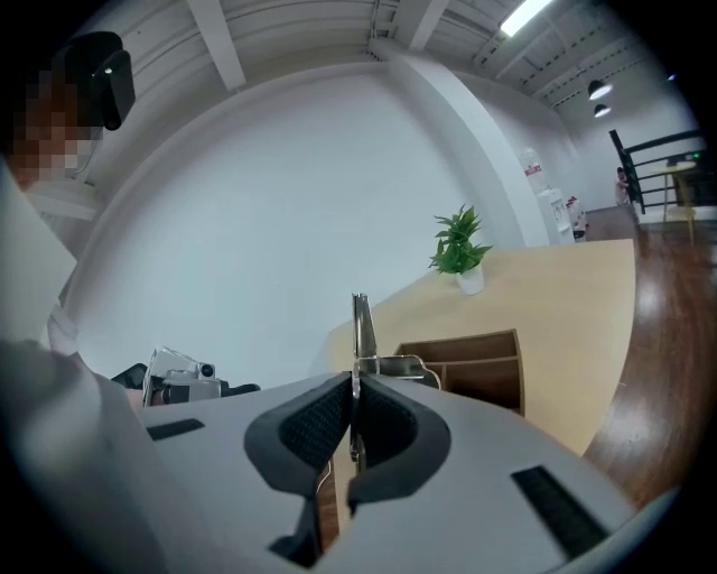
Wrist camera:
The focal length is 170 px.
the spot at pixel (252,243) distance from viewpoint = 34 inches
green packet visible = No
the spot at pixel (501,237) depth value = 40 inches
